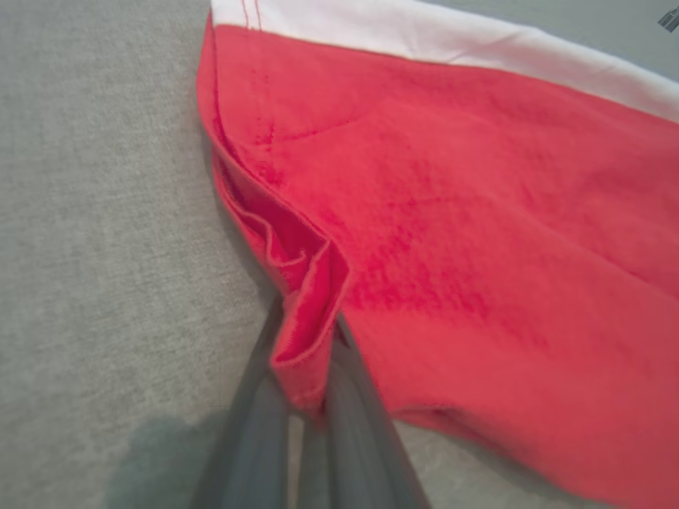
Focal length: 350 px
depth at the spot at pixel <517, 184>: 13.0 centimeters
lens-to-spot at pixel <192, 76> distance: 12.2 centimeters
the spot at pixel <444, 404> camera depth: 8.7 centimeters
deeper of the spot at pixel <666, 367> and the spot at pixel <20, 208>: the spot at pixel <666, 367>
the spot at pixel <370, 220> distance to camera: 10.5 centimeters
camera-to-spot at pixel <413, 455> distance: 9.1 centimeters
